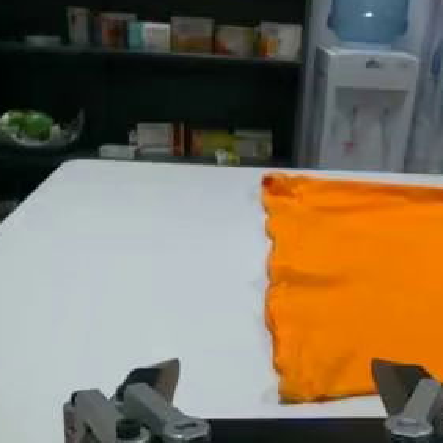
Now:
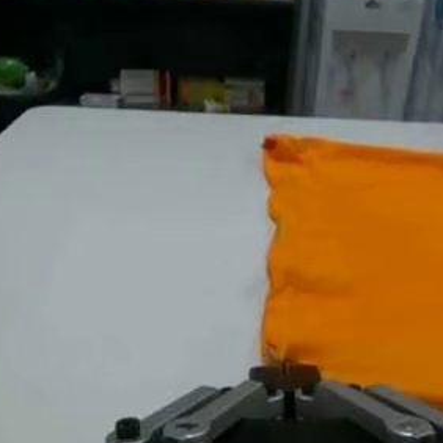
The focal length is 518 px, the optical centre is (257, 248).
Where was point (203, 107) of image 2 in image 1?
[214, 158]
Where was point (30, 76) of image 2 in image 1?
[54, 128]
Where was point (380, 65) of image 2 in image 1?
[381, 119]
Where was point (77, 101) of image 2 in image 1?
[97, 151]
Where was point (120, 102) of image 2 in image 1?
[136, 153]
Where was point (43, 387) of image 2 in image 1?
[91, 384]
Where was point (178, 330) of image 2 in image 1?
[197, 344]
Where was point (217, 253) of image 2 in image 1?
[229, 284]
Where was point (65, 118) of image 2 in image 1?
[95, 170]
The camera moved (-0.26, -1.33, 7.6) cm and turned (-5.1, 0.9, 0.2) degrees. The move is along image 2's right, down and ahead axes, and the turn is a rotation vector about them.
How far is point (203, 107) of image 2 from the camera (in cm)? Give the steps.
In image 1: (214, 158)
Lens distortion: small
Corrected for the turn = (214, 158) rotated by (5.1, -0.9, -0.2) degrees = (204, 110)
Disparity in y = 110 − 107 = 3 px, too small to triangulate
Estimated depth ≈ 182.6 cm
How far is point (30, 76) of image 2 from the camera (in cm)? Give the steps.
In image 1: (54, 128)
Lens distortion: small
Corrected for the turn = (54, 128) rotated by (5.1, -0.9, -0.2) degrees = (39, 78)
Disparity in x = 39 − 30 = 9 px, too small to triangulate
Estimated depth ≈ 168.6 cm
